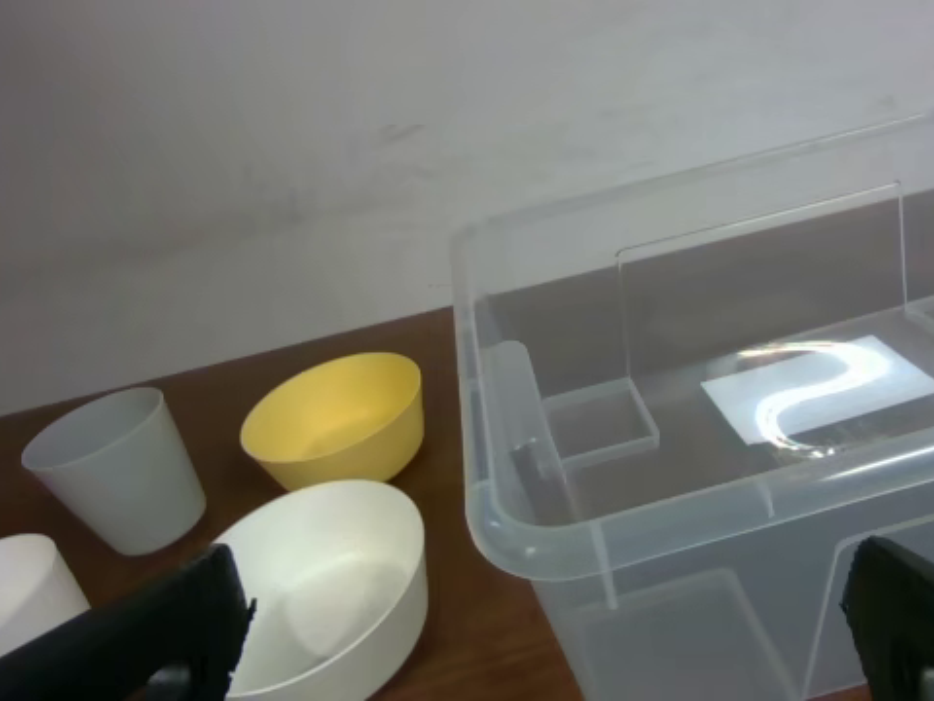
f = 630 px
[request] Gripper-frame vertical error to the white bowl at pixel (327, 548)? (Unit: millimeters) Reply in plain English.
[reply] The TCP, moving up or down in the gripper's own frame to center on the white bowl at pixel (327, 548), needs to go 172 millimeters down.
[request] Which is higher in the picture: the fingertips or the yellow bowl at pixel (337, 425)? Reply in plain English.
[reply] The yellow bowl at pixel (337, 425) is higher in the picture.
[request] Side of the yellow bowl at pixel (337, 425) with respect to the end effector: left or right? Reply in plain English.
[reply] Left, no doubt.
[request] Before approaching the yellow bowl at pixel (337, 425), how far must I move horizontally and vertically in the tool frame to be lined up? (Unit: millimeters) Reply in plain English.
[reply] In the end effector's frame, pointing the fingers straight at the yellow bowl at pixel (337, 425) calls for a shift of 153 millimeters to the left and 171 millimeters down.
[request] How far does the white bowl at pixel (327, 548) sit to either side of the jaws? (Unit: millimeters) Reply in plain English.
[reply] For the white bowl at pixel (327, 548): 121 millimeters to the left.
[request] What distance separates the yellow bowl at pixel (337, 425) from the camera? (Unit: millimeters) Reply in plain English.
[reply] Its depth is about 446 millimeters.
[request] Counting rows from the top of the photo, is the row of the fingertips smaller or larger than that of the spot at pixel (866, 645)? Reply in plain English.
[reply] The row number is smaller for the fingertips.
